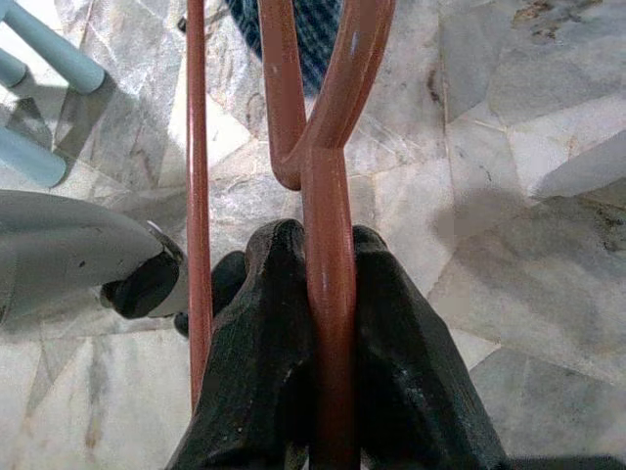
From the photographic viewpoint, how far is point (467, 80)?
0.835 metres

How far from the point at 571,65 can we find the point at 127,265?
91.2 centimetres

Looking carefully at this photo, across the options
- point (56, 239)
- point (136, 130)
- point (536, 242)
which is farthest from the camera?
point (136, 130)

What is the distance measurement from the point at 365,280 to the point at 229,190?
800 mm

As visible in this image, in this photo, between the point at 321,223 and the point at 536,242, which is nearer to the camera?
the point at 321,223

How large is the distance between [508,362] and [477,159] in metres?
0.382

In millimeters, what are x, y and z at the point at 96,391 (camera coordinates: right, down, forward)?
(-428, 316, 776)

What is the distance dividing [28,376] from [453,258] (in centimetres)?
88.9

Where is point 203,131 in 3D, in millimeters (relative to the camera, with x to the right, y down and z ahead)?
(-46, -41, 165)

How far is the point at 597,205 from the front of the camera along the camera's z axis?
2.359 ft

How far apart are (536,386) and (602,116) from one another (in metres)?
0.531

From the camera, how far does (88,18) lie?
1.070 metres

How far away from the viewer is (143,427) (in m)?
0.736

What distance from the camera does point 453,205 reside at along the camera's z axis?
0.760m

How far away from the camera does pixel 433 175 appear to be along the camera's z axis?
30.83 inches

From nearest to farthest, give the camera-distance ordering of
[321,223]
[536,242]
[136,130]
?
[321,223] < [536,242] < [136,130]

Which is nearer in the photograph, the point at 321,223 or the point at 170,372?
the point at 321,223

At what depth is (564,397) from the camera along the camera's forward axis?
2.100ft

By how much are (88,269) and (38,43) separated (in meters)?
0.800

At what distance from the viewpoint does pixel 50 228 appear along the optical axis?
0.292 meters

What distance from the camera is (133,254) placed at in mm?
378

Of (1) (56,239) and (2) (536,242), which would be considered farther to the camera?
(2) (536,242)

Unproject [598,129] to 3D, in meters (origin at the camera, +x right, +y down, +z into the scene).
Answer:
(0.551, -0.195, 0.761)
